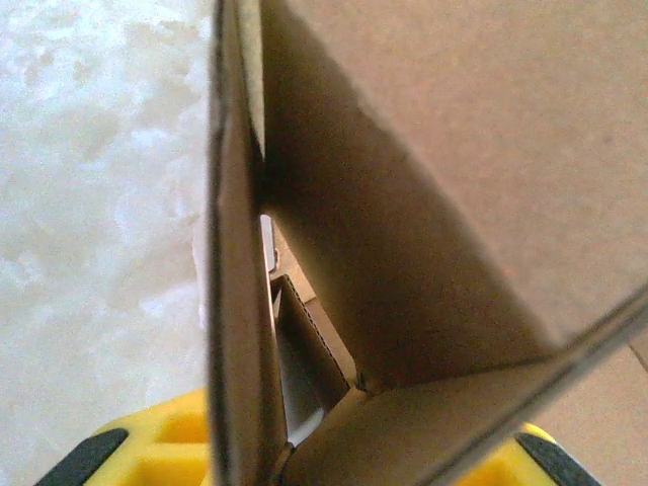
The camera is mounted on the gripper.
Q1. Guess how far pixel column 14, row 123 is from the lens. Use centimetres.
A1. 19.3 cm.

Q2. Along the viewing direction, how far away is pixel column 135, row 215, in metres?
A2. 0.185 m.

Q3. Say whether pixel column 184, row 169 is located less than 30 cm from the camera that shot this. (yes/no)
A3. Yes.

